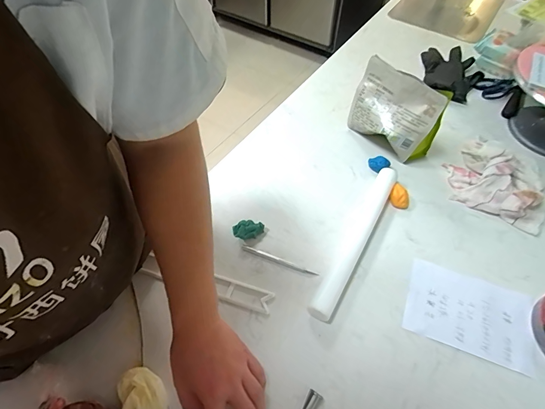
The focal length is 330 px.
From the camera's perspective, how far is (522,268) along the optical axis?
56.0cm

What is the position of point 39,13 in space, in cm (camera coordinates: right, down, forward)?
(-11.8, -9.6, 16.7)

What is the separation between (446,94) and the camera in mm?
582

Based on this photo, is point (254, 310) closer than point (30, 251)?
No

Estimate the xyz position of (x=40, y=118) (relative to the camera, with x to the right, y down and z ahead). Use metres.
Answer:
(-0.131, -0.049, 0.187)

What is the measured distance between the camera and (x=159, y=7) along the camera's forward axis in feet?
0.698

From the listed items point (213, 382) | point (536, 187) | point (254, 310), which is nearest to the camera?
point (213, 382)

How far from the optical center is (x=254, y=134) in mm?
735

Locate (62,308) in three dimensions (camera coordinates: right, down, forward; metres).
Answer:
(-0.190, 0.094, 0.299)

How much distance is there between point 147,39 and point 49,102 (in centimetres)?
7.3

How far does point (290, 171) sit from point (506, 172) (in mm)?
424

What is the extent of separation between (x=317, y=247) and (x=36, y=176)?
17.78 inches

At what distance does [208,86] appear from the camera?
285mm

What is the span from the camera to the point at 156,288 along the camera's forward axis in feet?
1.738

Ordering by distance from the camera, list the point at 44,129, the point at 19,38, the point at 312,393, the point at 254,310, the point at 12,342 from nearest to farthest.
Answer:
1. the point at 19,38
2. the point at 44,129
3. the point at 12,342
4. the point at 312,393
5. the point at 254,310

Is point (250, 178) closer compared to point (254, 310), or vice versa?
point (254, 310)

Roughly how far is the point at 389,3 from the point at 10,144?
1.202 meters

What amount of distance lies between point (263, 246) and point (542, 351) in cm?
45.2

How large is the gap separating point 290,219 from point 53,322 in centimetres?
40.1

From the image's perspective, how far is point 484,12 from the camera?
53.05 inches

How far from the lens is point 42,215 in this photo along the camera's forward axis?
0.736 ft

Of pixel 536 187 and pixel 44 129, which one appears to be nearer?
pixel 44 129

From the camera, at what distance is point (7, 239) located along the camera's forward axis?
214mm
